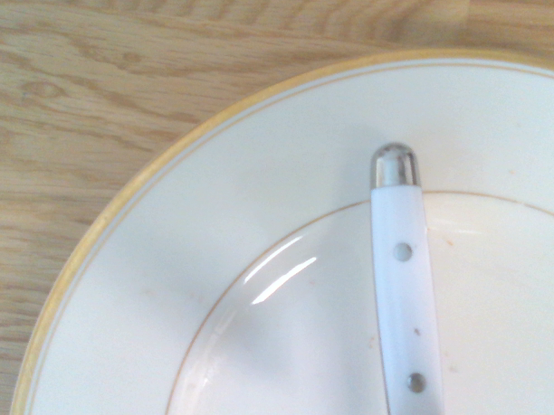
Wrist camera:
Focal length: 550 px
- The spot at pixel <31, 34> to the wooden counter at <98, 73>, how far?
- About 29mm, straight-line.
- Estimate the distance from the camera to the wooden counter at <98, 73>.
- The depth is 197mm.
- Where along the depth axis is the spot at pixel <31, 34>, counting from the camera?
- 201mm from the camera.
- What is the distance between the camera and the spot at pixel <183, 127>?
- Around 193mm.
